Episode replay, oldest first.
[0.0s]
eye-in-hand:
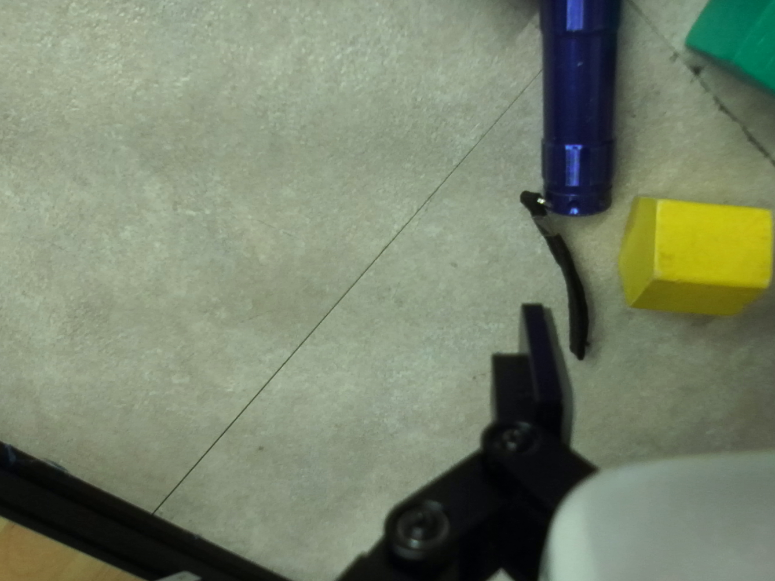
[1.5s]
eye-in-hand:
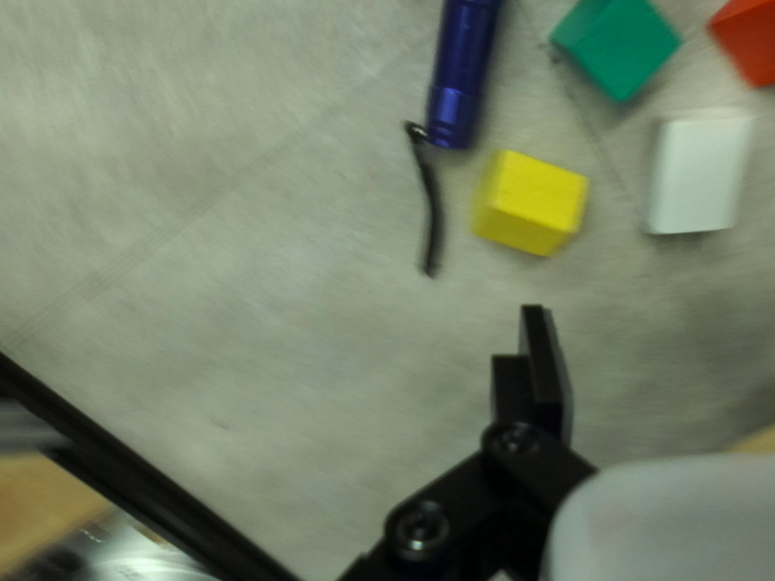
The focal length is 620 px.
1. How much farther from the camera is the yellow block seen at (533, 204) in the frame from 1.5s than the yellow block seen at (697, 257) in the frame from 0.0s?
6.4 cm
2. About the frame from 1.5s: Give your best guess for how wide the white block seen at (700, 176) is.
Around 4.2 cm
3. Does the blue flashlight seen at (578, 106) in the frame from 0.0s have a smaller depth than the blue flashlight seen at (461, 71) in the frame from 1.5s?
Yes
